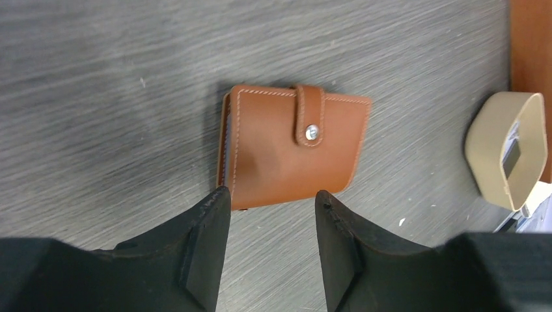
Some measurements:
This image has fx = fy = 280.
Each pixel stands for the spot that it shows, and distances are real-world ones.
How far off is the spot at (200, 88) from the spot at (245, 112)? 28mm.
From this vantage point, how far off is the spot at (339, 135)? 192mm.
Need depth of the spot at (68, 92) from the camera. 124mm.
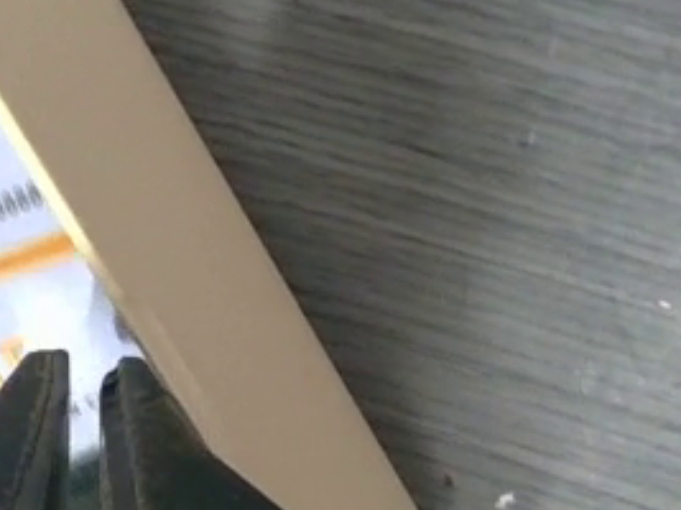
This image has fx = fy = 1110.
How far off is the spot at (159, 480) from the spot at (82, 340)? 76mm.
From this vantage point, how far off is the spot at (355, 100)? 163mm.
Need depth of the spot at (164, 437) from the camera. 108mm.
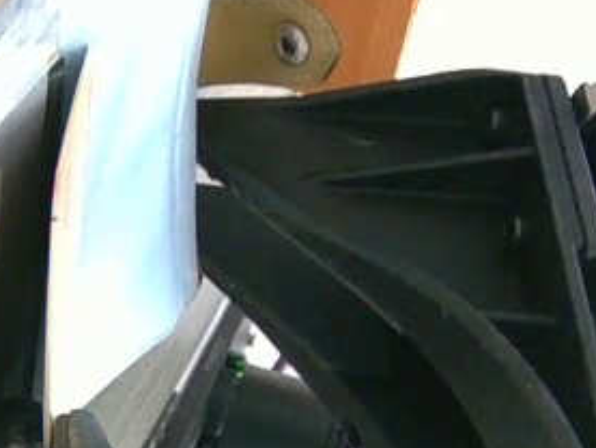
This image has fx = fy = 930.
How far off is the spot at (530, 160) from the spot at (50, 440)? 134mm.
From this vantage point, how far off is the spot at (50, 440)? 116mm.
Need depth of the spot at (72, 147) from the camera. 138mm.
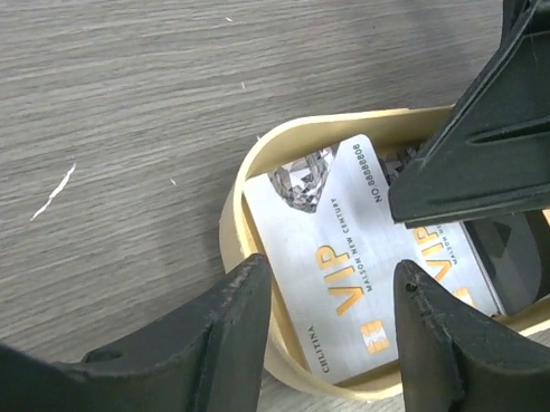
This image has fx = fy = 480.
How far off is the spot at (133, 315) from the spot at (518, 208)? 141mm.
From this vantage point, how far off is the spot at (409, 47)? 265mm.
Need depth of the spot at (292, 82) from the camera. 235mm.
